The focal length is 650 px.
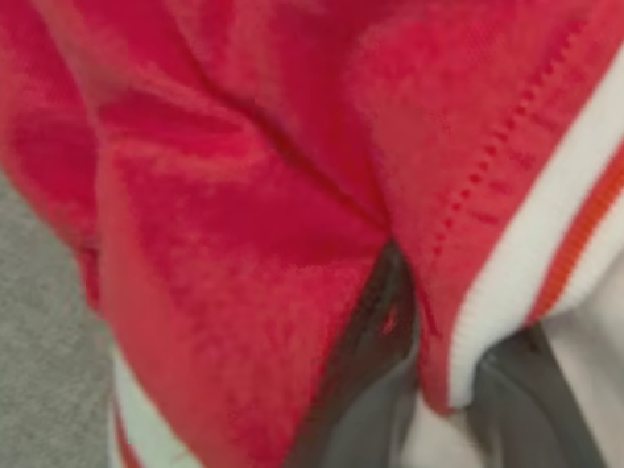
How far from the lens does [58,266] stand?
13.8 cm

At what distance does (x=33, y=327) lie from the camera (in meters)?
0.133

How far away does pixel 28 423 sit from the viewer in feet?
0.408

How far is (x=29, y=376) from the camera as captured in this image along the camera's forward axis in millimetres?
128

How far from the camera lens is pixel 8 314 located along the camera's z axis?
0.136 metres
